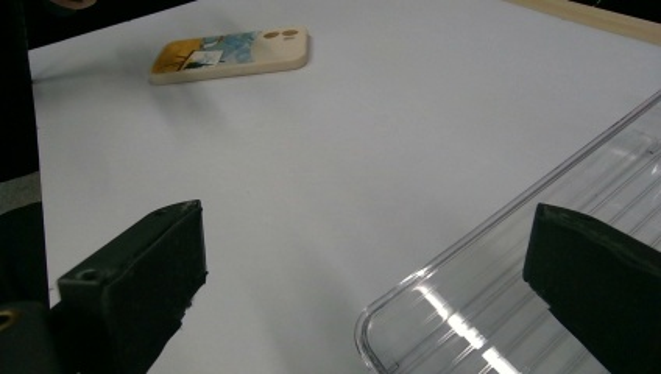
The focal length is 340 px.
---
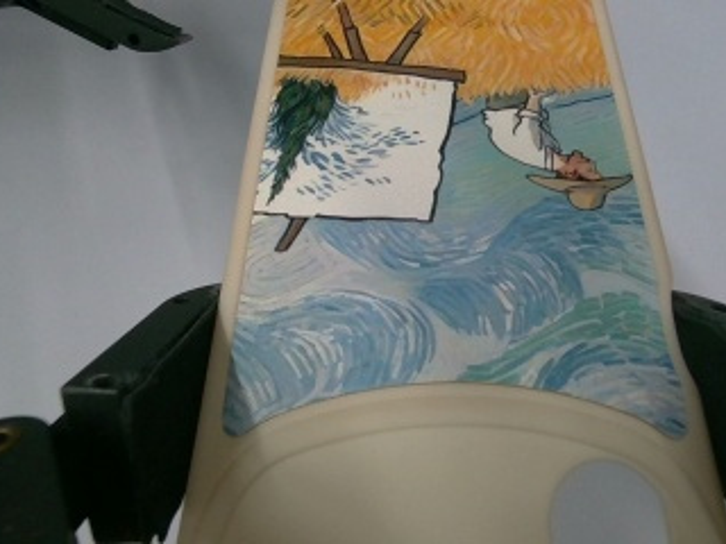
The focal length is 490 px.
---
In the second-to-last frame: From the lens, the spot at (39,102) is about 36.8 cm away.
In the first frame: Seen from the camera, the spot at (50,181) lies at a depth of 27.7 cm.
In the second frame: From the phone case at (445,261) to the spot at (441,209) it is 0.9 cm.
